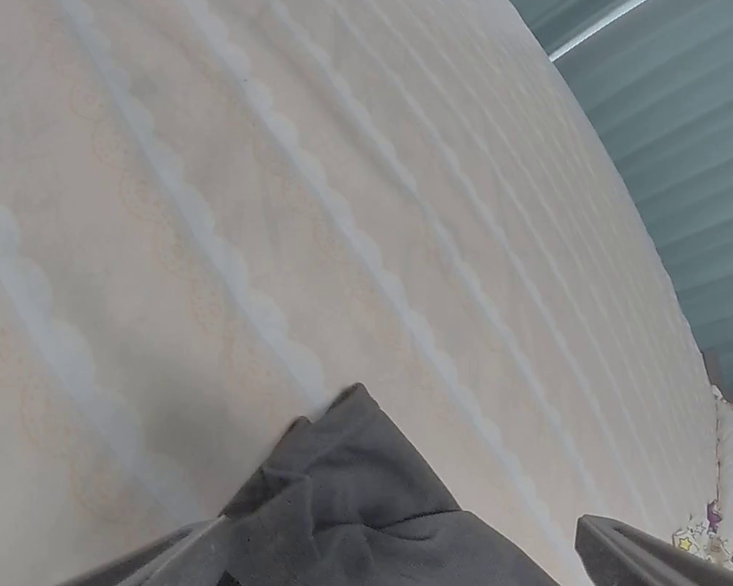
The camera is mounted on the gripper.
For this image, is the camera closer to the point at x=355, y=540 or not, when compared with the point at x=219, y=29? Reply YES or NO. YES.
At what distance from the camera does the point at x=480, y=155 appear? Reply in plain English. The image puts the point at x=480, y=155 at a depth of 0.361 m.
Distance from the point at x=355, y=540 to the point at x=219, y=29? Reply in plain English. A straight line from the point at x=219, y=29 to the point at x=355, y=540 would be 0.296 m long.
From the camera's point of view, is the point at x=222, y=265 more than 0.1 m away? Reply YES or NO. YES.
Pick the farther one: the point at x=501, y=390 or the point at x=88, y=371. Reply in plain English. Of the pair the point at x=501, y=390 and the point at x=88, y=371, the one farther out is the point at x=501, y=390.
